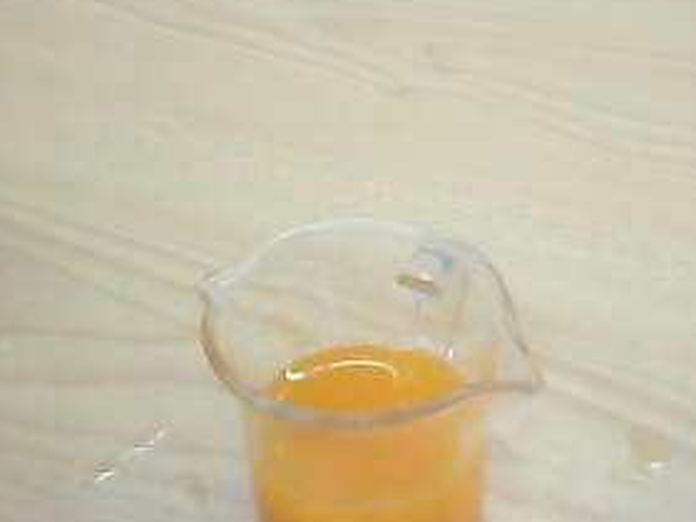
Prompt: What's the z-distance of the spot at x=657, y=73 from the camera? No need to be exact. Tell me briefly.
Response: Estimated at 41 centimetres.

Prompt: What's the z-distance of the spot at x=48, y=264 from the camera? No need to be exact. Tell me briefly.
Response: Estimated at 33 centimetres.

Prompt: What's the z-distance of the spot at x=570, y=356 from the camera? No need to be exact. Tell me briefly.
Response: Estimated at 29 centimetres.

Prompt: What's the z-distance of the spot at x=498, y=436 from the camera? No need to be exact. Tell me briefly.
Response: Estimated at 27 centimetres.

